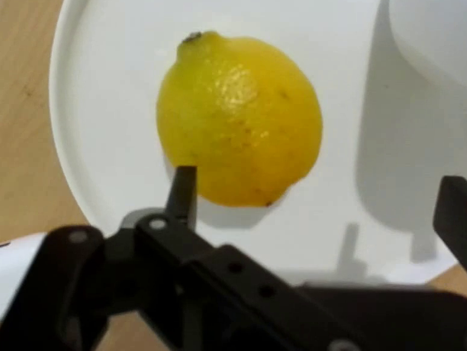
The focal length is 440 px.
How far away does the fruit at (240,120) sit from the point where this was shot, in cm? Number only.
16.9
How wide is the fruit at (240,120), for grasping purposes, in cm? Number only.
7.0
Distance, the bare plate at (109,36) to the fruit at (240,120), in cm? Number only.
9.1
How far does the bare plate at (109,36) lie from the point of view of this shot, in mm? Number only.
217
